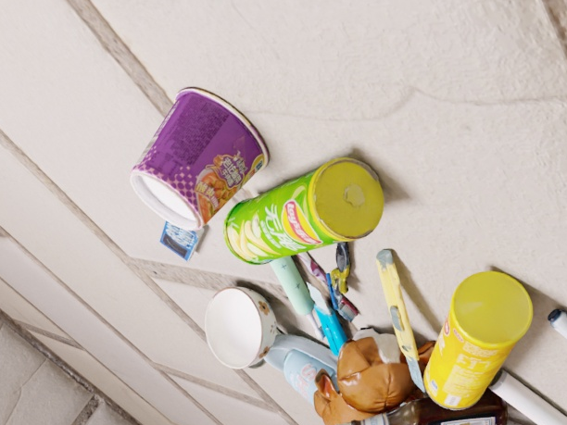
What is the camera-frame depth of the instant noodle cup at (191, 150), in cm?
81.4
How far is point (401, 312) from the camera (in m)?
0.890
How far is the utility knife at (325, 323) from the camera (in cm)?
106.8
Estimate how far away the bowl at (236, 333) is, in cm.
118.5
